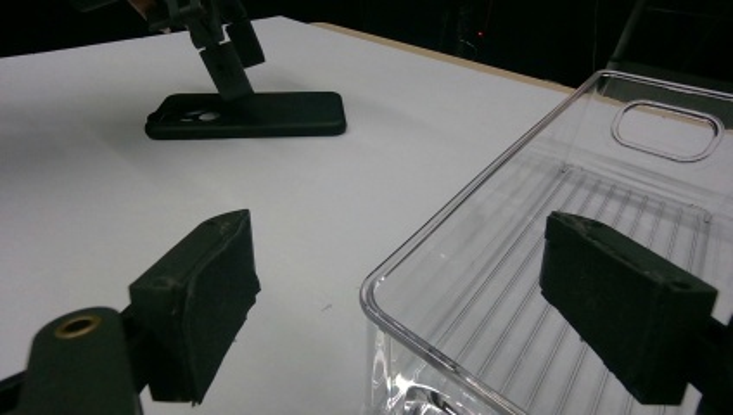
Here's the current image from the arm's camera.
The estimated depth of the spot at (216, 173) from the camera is 27 centimetres.
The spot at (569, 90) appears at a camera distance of 48 centimetres.
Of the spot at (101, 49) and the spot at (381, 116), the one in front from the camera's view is the spot at (381, 116).
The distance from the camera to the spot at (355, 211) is 24 centimetres.
